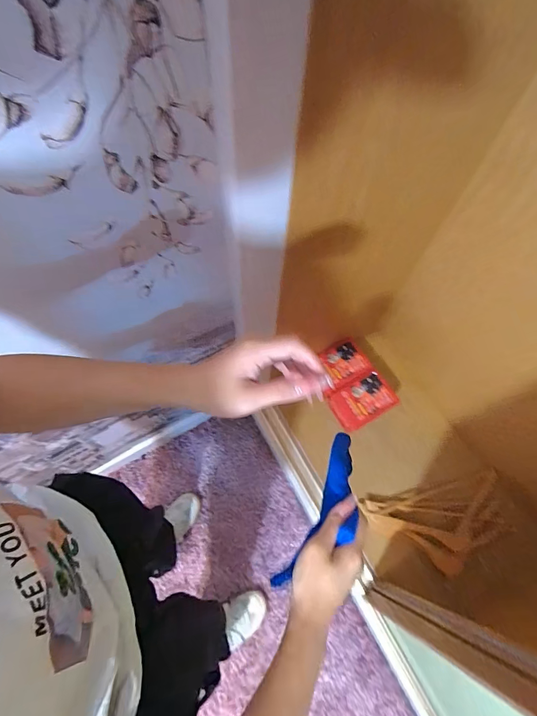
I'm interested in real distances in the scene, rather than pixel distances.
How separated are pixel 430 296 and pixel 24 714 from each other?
3.700ft

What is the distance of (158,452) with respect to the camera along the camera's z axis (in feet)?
4.109

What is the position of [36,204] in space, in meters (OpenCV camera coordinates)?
(-0.262, -0.177, 0.367)

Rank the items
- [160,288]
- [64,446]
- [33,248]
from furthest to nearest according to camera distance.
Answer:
[64,446] → [160,288] → [33,248]

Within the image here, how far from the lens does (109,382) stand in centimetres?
31.9

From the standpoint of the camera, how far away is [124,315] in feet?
1.967

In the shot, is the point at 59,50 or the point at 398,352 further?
the point at 398,352

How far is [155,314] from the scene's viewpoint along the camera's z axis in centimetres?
63.1

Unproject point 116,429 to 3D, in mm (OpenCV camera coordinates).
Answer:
(-420, 185, 993)

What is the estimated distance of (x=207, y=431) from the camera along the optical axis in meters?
1.283

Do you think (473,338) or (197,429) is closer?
(473,338)

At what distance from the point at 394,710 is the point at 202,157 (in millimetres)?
1364

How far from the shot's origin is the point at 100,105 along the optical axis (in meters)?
0.308

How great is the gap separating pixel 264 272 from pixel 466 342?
76.8cm

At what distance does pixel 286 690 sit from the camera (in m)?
0.336

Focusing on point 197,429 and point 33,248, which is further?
point 197,429

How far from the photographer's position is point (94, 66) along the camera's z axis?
0.905 feet

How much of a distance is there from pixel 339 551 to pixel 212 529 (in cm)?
91.1

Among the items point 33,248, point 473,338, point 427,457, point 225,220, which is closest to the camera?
point 33,248

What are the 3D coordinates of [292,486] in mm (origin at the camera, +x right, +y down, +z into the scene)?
(82, 407, 1215)

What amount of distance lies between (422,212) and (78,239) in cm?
71.3

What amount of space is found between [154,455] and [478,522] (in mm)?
1030

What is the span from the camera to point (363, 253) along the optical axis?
2.410 feet
